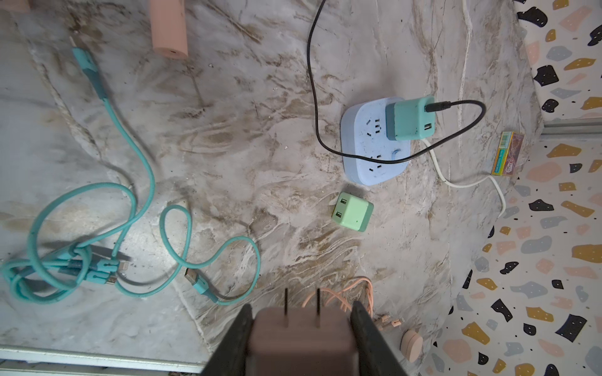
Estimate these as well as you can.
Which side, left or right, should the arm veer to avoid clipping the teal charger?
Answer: left
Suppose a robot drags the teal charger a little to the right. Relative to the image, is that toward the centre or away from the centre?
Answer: away from the centre
